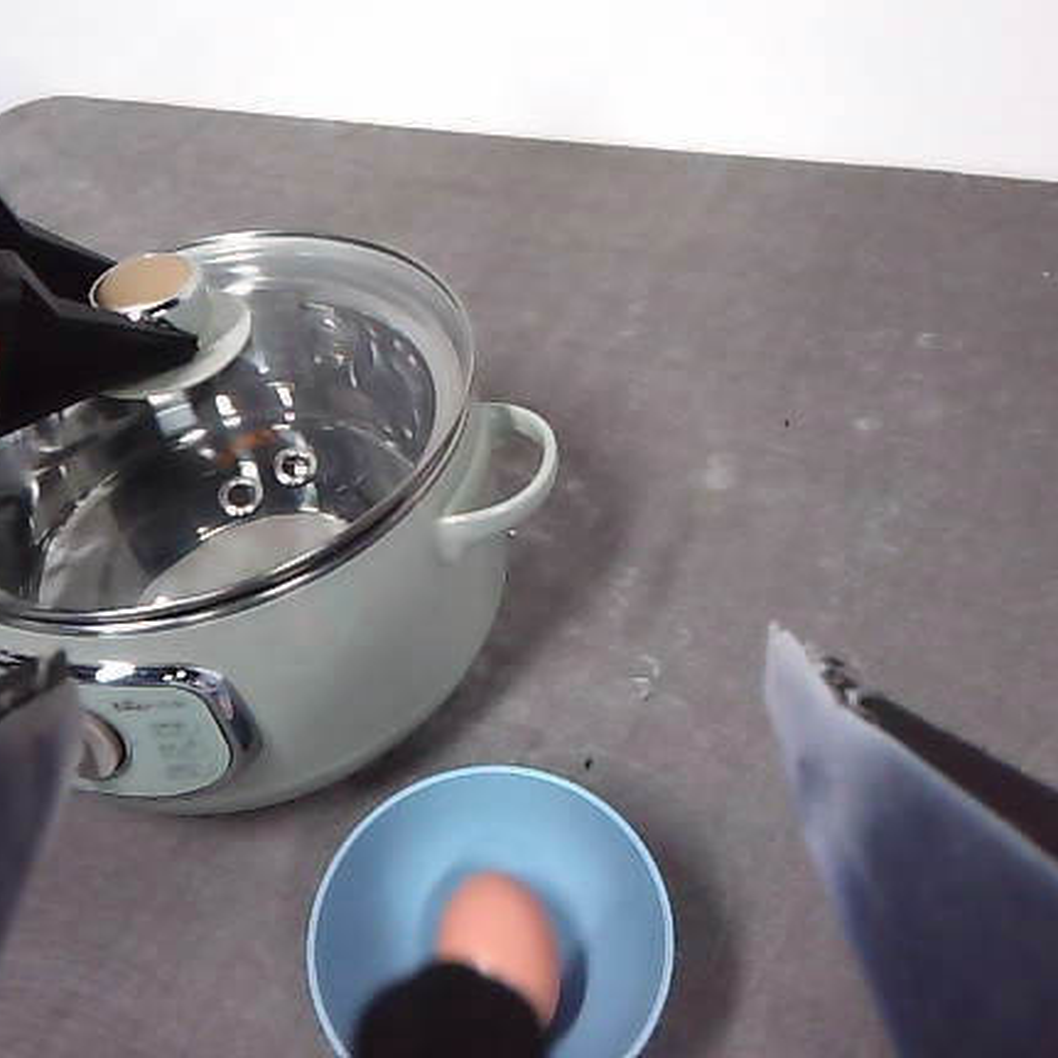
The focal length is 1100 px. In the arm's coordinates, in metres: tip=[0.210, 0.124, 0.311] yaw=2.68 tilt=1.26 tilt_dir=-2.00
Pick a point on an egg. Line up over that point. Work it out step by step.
Egg: at (499, 934)
Spot straight below the gripper: below the image
Offset right in the image ≈ 0.000 m
Offset up in the image ≈ 0.104 m
Image right, in the arm's axes = (cos(yaw), sin(yaw)) = (cos(2.68), sin(2.68)) = (-0.895, 0.445)
Image up, in the arm's axes = (-sin(yaw), cos(yaw)) = (-0.445, -0.895)
Move = offset right × image right + offset up × image up = 0.000 × (-0.895, 0.445) + 0.104 × (-0.445, -0.895) = (-0.046, -0.093) m
Target = tip + move = (0.210, 0.124) + (-0.046, -0.093) = (0.164, 0.031) m
Distance to move = √((-0.046)² + (-0.093)²) = 0.104 m
Lined up already (within 0.02 m)? 0.104 ≥ 0.02, so no
